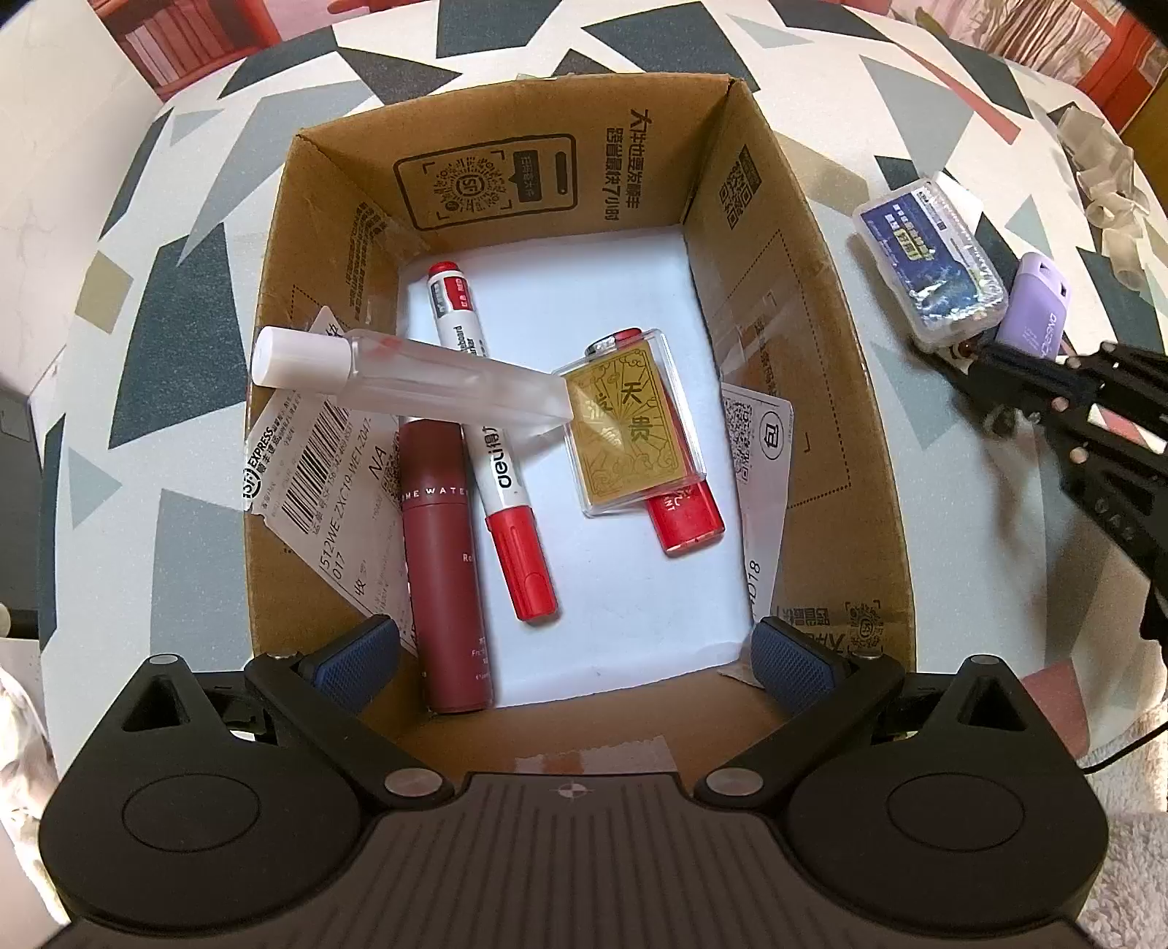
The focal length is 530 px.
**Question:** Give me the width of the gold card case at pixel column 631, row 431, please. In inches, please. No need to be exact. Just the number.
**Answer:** 2

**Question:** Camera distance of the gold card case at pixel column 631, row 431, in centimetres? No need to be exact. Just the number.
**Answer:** 19

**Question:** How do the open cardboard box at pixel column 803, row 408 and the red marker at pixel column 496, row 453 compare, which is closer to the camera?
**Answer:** open cardboard box

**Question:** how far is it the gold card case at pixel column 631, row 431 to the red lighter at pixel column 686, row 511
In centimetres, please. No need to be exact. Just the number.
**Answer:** 4

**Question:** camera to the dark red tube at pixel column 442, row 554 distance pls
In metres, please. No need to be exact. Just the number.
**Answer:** 0.19

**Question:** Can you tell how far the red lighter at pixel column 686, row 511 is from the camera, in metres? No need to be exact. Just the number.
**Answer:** 0.19

